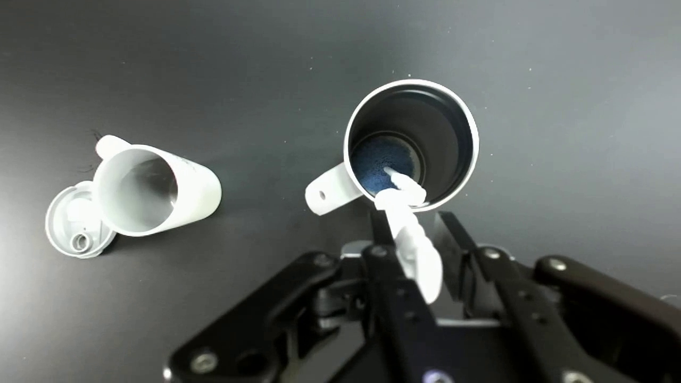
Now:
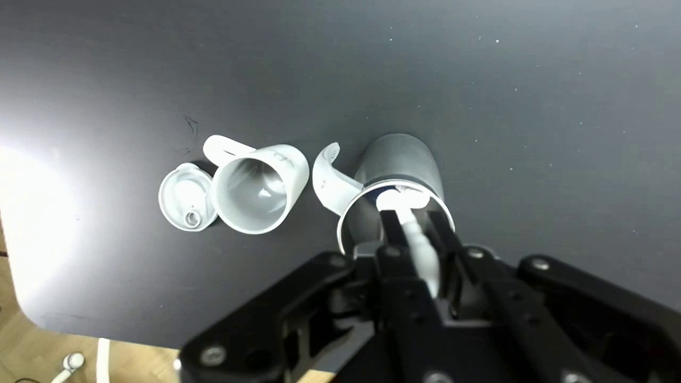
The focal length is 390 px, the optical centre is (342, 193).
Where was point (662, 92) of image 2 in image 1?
[559, 125]
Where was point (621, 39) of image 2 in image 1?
[516, 76]
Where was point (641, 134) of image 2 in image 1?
[546, 164]
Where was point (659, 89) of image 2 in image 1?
[556, 122]
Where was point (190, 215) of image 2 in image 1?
[80, 238]
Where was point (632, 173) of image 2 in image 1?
[543, 202]
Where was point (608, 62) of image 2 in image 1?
[508, 95]
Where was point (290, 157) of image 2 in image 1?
[194, 166]
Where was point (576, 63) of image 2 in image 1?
[480, 95]
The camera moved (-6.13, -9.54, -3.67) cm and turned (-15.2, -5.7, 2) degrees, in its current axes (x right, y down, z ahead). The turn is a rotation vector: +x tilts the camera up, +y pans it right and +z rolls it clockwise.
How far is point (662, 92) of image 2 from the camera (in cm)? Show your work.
Match in image 1: (559, 125)
Lens distortion: small
Corrected for the turn = (559, 125) rotated by (15.2, 5.7, -2) degrees = (632, -9)
Parallax in y = -9 − 92 = -101 px
Pixels from centre = -9 − 193 = -202 px
Depth = (focal length × move down − pixels from centre × move ahead) / parallax = (390 × (-9.54) − (-202) × (-3.67)) / (-101) = (-3720.6 − 741.34) / (-101) = -4461.94 / (-101) = 44.2 cm
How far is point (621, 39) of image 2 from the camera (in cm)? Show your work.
Match in image 1: (516, 76)
Lens distortion: small
Corrected for the turn = (516, 76) rotated by (15.2, 5.7, -2) degrees = (586, -69)
Parallax in y = -69 − 39 = -108 px
Pixels from centre = -69 − 193 = -262 px
Depth = (focal length × move down − pixels from centre × move ahead) / parallax = (390 × (-9.54) − (-262) × (-3.67)) / (-108) = (-3720.6 − 961.54) / (-108) = -4682.14 / (-108) = 43.4 cm
